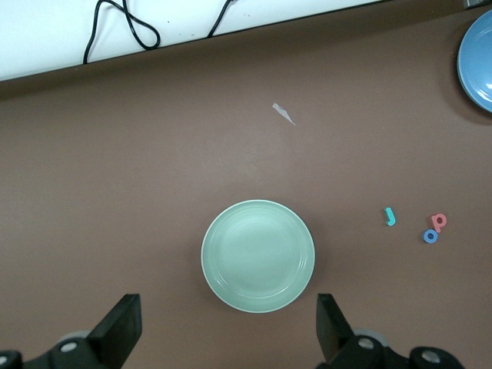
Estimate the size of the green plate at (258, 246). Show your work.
Real size: about 19.7 cm
Opposite edges: (201, 256), (314, 256)
Size in the image = 314 - 201 = 113 px
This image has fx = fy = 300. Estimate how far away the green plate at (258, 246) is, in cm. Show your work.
Distance = focal length * real size / size in the image = 300 * 19.7 / 113 = 52.3 cm
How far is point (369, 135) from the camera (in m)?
0.539
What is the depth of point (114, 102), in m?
0.551
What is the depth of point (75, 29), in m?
0.516
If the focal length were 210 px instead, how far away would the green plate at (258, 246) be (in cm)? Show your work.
Distance = focal length * real size / size in the image = 210 * 19.7 / 113 = 36.6 cm
